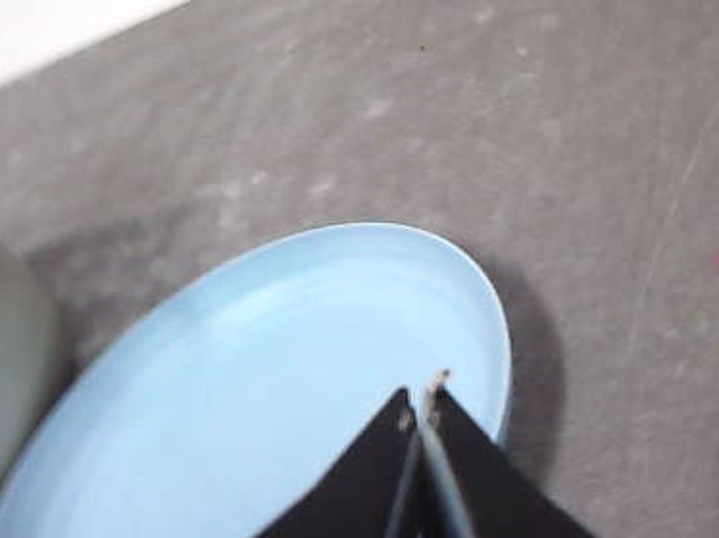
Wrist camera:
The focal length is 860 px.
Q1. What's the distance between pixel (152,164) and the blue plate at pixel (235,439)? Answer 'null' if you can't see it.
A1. Roughly 0.280 meters.

